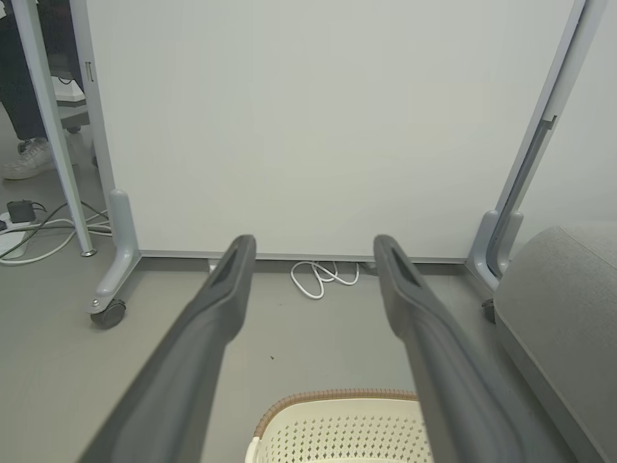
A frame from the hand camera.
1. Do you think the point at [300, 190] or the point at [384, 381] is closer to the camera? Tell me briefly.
That would be the point at [384, 381].
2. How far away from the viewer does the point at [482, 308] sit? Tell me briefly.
836 mm or so.
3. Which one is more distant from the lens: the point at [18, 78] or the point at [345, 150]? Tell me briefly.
That would be the point at [18, 78].
